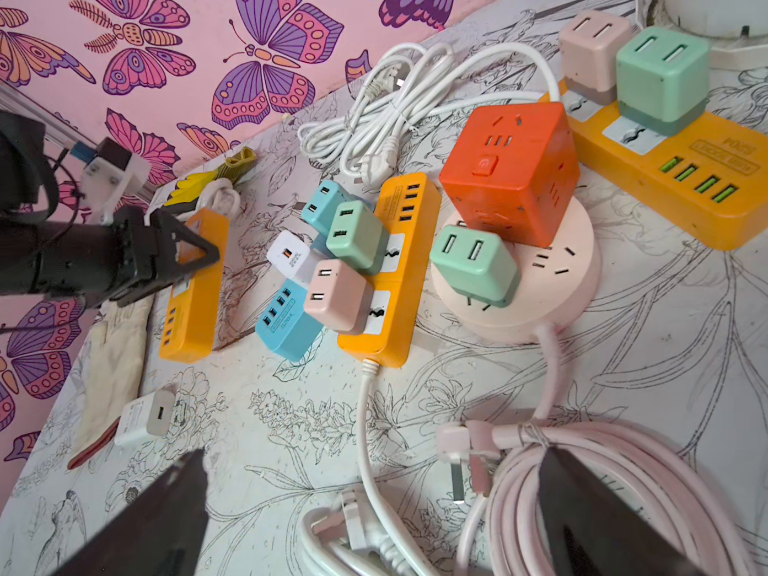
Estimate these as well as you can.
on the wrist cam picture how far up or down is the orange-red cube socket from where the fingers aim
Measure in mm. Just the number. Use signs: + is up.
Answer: 38
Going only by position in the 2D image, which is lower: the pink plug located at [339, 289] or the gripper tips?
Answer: the gripper tips
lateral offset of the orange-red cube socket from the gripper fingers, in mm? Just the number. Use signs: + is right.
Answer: 76
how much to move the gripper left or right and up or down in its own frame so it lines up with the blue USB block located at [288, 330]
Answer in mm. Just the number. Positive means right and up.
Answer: -79, -113
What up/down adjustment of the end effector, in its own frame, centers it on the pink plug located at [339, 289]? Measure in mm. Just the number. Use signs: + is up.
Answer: -49
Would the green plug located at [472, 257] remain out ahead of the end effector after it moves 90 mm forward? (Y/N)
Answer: Y
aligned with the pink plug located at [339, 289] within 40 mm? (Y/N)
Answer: N
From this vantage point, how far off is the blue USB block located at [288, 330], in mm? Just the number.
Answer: 336
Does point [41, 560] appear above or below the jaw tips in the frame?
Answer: below
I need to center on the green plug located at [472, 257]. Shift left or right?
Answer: right
